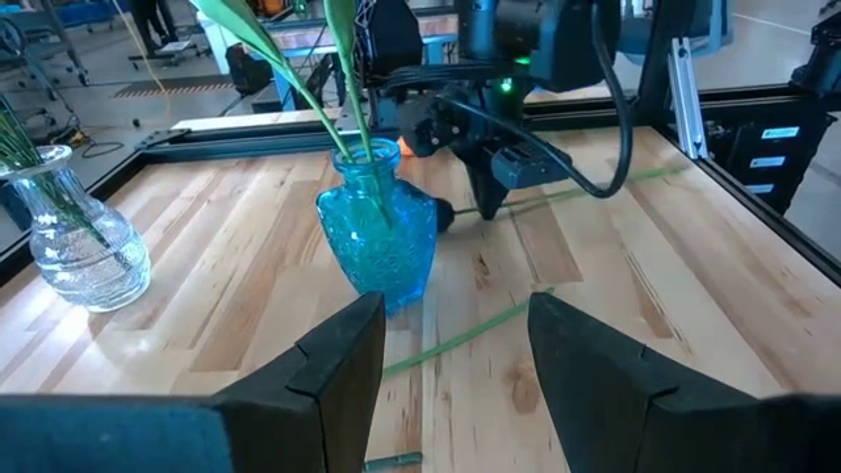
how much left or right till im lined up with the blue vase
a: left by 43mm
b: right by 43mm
a
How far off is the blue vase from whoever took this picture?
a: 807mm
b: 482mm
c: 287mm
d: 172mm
c
